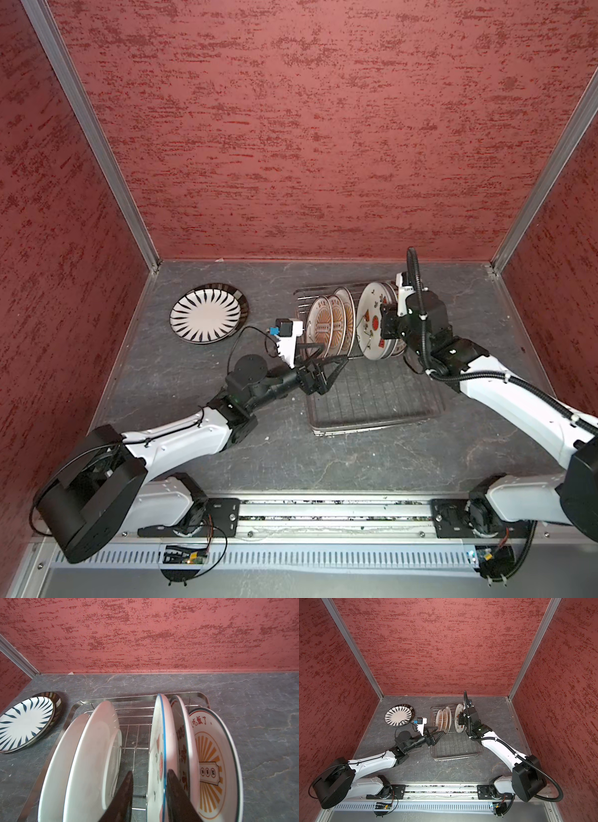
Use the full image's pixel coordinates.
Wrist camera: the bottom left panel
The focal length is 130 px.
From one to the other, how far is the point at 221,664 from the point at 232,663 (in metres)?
0.034

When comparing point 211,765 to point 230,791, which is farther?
point 211,765

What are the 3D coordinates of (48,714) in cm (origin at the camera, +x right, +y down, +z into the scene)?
(-34.2, 1.5, 42.2)

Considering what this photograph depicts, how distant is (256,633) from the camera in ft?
1.121

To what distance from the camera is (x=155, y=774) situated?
0.194 metres

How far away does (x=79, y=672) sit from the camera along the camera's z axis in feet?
1.952

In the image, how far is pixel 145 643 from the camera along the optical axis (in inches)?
16.50

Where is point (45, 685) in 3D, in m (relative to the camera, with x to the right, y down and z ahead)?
(-0.469, -0.103, 0.558)

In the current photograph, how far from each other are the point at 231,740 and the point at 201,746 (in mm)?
72

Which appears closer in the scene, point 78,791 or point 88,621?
point 78,791

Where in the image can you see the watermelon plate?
[156, 745]

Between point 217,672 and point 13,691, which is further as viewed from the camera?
point 13,691

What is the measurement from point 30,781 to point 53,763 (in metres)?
0.287

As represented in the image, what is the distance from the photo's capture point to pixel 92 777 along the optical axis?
143 mm

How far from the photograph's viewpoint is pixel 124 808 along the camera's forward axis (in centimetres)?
6.6

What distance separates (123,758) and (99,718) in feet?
0.629

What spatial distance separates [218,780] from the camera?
16.0 centimetres

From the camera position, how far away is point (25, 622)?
438mm
